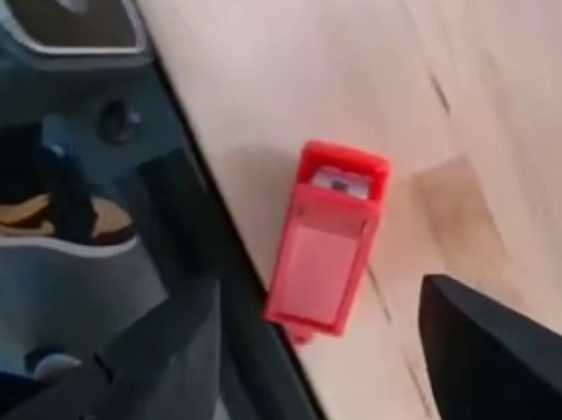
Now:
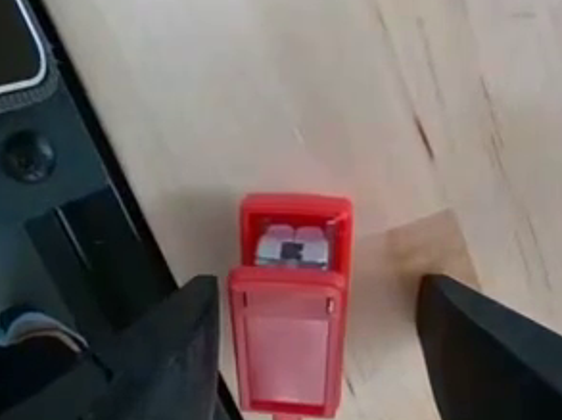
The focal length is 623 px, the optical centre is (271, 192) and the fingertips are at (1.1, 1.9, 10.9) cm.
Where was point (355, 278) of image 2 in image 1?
[387, 214]
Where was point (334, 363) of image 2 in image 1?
[354, 283]
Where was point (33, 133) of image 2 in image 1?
[123, 103]
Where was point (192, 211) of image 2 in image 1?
[255, 165]
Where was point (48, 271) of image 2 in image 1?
[136, 225]
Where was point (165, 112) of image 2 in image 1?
[232, 84]
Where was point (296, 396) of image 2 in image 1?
[315, 313]
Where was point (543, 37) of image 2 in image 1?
[535, 17]
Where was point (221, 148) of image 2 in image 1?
[278, 112]
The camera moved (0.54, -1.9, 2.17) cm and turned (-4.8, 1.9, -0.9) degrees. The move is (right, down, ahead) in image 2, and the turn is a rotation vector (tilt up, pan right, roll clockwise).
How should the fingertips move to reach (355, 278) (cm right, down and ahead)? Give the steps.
Same point in image 1: (387, 214)
Lens distortion: small
With the camera's turn undone = (387, 214) rotated by (4.8, -1.9, 0.9) degrees = (366, 163)
Shift in y = 163 - 278 = -115 px
Pixels from centre = 163 - 192 = -29 px
Depth = (focal length * move down - pixels from centre * move ahead) / shift = (623 * (-1.9) - (-29) * 2.17) / (-115) = (-1183.7 - (-62.93)) / (-115) = -1120.77 / (-115) = 9.7 cm
Right of the camera = (x - centre x) * depth / focal length = (355 - 271) * 9.7 / 623 = 1.3 cm
Down from the camera = (y - centre y) * depth / focal length = (278 - 192) * 9.7 / 623 = 1.3 cm
From the fingertips = (right, down, depth) - fingertips = (1.3, 1.3, 9.7) - (1.1, 1.9, 10.9) = (0.2, -0.6, -1.2) cm
Between the fingers? yes
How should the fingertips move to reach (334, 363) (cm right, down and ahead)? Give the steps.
Same point in image 1: (354, 283)
Lens distortion: small
With the camera's turn undone = (354, 283) rotated by (4.8, -1.9, 0.9) degrees = (331, 231)
Shift in y = 231 - 363 = -132 px
Pixels from centre = 231 - 192 = 39 px
Depth = (focal length * move down - pixels from centre * move ahead) / shift = (623 * (-1.9) - 39 * 2.17) / (-132) = (-1183.7 - 84.63) / (-132) = -1268.33 / (-132) = 9.6 cm
Right of the camera = (x - centre x) * depth / focal length = (334 - 271) * 9.6 / 623 = 1.0 cm
Down from the camera = (y - centre y) * depth / focal length = (363 - 192) * 9.6 / 623 = 2.6 cm
From the fingertips = (right, down, depth) - fingertips = (1.0, 2.6, 9.6) - (1.1, 1.9, 10.9) = (-0.1, 0.7, -1.3) cm
Between the fingers? yes
